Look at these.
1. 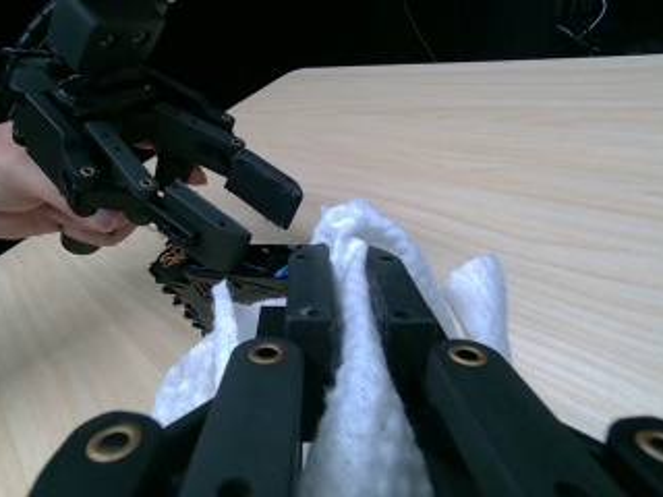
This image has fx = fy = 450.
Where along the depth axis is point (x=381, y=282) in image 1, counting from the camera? 9.3 cm
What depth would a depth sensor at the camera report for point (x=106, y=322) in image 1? 30.0 cm
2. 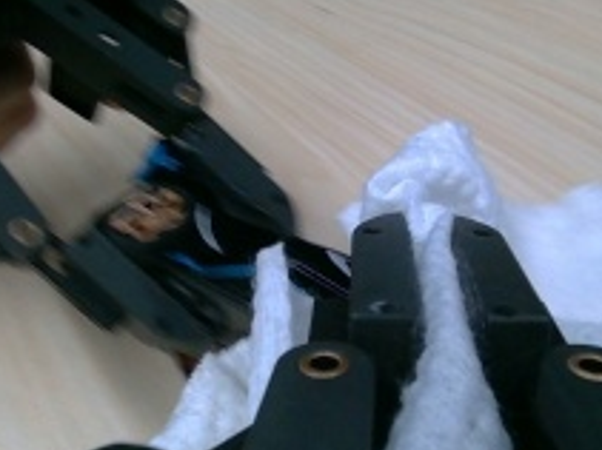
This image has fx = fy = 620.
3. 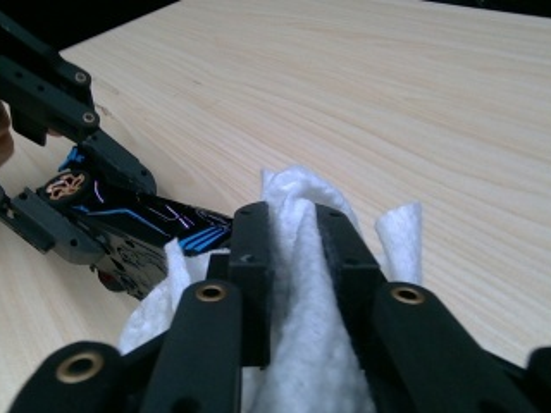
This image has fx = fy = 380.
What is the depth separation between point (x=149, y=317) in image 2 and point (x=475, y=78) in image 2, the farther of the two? 13.1 cm
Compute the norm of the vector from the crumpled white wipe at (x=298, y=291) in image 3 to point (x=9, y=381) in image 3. 16.2 cm
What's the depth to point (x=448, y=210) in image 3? 20.6 cm
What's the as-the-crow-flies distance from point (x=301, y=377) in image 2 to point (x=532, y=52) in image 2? 26.4 cm
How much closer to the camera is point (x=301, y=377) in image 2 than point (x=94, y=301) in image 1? 25.9 cm
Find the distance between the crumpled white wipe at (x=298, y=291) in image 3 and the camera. 8.1 cm
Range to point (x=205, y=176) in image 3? 24.7 cm
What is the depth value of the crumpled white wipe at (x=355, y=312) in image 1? 9.1 cm
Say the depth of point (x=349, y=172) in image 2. 24.8 cm
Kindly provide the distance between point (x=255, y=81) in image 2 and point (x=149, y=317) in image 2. 18.3 cm
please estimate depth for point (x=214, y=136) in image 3 27.7 cm
